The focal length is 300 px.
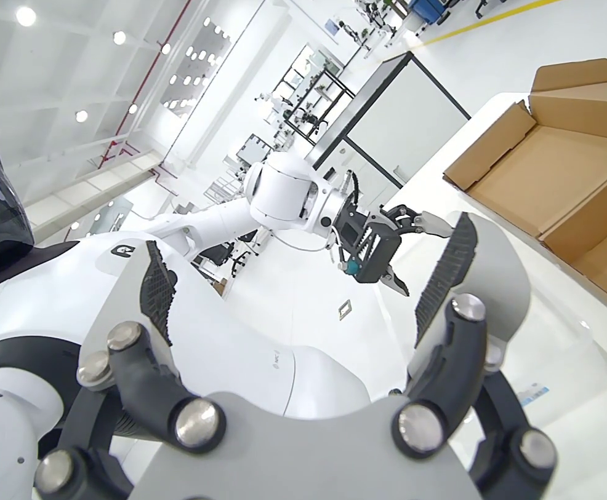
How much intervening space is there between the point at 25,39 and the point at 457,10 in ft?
18.258

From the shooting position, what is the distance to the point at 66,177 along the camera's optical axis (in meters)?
5.489

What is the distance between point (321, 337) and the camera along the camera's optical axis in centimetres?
232.9

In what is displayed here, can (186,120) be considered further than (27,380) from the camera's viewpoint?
Yes

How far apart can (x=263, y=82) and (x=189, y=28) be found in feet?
5.311

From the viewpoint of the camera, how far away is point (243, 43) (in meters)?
5.314

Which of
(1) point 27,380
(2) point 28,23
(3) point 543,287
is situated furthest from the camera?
(2) point 28,23

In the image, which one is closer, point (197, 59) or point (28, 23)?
point (28, 23)

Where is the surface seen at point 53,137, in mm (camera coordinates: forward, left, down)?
(4597, 4028, -1789)

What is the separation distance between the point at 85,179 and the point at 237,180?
2851mm

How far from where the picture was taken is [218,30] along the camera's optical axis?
5.298m

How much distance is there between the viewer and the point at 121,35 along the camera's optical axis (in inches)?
167.63

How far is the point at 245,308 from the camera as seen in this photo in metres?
4.078

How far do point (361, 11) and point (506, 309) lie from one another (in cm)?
591.5

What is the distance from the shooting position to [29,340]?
0.338 metres

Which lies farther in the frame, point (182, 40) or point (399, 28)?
point (182, 40)

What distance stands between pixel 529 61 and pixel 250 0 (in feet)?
17.903

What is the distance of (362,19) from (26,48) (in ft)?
16.325

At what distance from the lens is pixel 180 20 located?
512.3cm

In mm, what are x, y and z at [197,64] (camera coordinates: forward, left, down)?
(5493, 2111, -3600)

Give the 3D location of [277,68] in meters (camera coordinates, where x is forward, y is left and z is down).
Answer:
(5.472, 0.558, -3.513)

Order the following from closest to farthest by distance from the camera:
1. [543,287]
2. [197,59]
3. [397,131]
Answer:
[543,287], [397,131], [197,59]

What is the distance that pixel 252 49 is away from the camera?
210.52 inches
